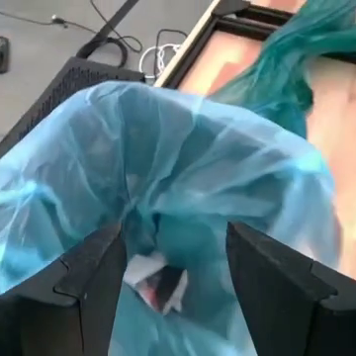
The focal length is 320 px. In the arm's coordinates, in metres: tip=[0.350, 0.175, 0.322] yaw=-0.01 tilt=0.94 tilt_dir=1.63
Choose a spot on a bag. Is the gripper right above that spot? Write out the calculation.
Bag: at (157, 148)
Going straight down, the gripper lands at: (185, 326)
Offset right in the image ≈ -0.014 m
Offset up in the image ≈ 0.127 m
Image right, in the arm's axes = (cos(yaw), sin(yaw)) = (cos(-0.01), sin(-0.01)) = (1.000, -0.010)
Image up, in the arm's axes = (-sin(yaw), cos(yaw)) = (0.010, 1.000)
Move = offset right × image right + offset up × image up = -0.014 × (1.000, -0.010) + 0.127 × (0.010, 1.000) = (-0.013, 0.127) m
Goal = tip + move = (0.350, 0.175) + (-0.013, 0.127) = (0.337, 0.302) m
Length of the move = √((-0.013)² + 0.127²) = 0.128 m
Lined up (within 0.02 m)? 0.128 ≥ 0.02, so no
